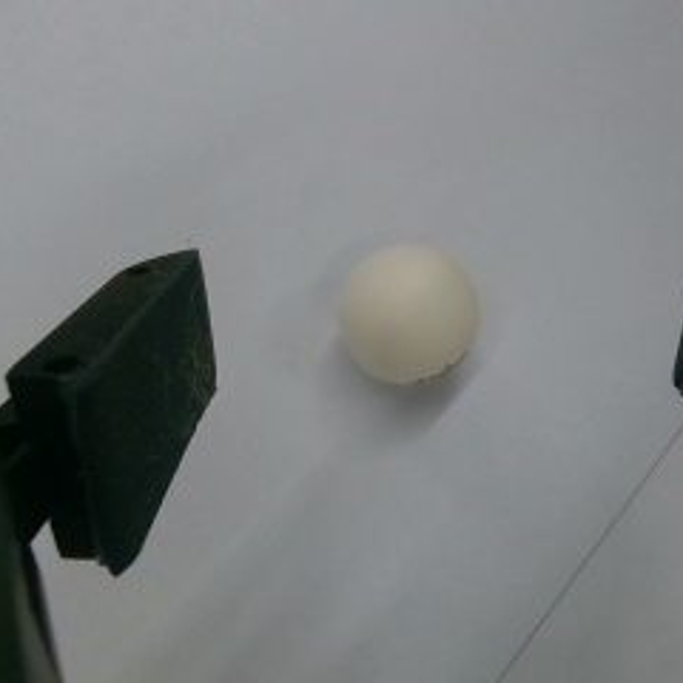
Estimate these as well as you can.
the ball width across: 3.8 cm
